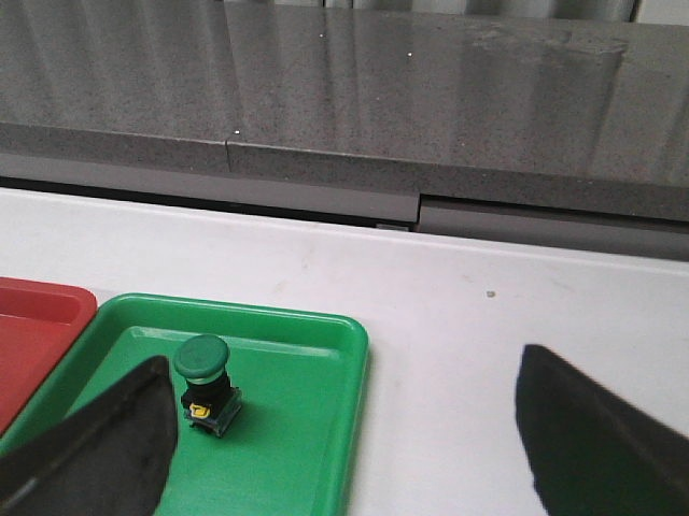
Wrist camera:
For the surface at <615, 135> and the surface at <317, 489>, how much farther from the camera is the first, in cm? Roughly is fine.
24 centimeters
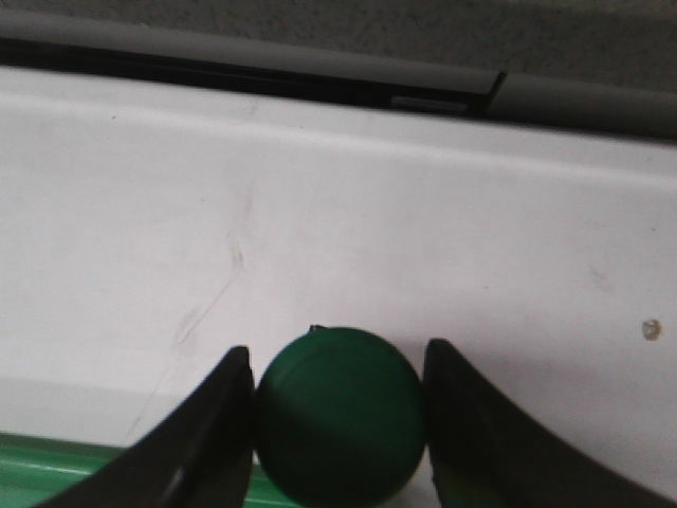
For the surface at <574, 139> and the surface at <499, 51>, how much farther from the camera is the first, in cm? Roughly is fine.
5 centimeters
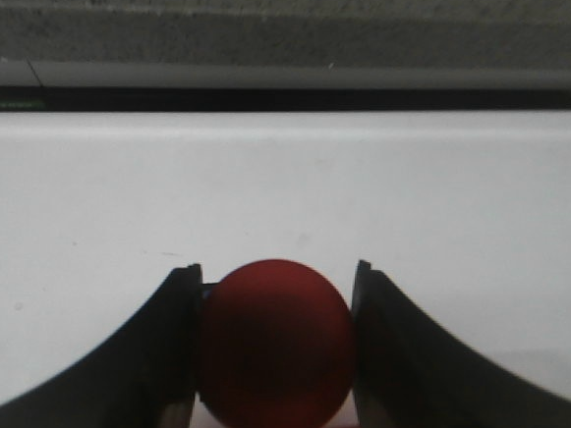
For the surface at <519, 356> and the surface at <64, 4>, how much farther from the camera is the first, in cm? Roughly is fine.
9 centimeters
